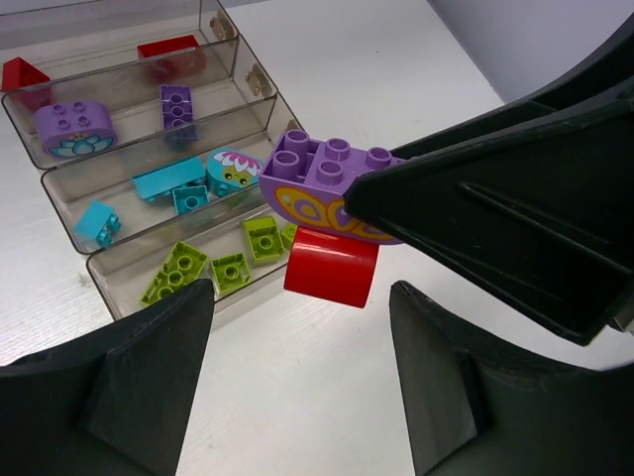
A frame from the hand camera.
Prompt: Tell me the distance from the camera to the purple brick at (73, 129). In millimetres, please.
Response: ~336 mm

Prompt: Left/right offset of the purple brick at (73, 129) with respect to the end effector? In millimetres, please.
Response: left by 206 mm

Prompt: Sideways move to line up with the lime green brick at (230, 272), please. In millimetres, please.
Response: left by 73 mm

